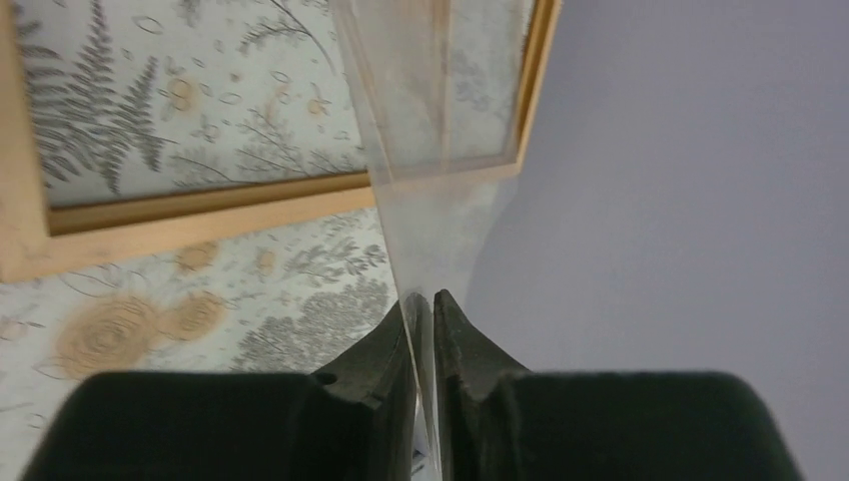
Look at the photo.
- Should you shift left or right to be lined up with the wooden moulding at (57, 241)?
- Left.
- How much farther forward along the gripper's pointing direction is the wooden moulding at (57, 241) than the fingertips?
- 0.9 inches.
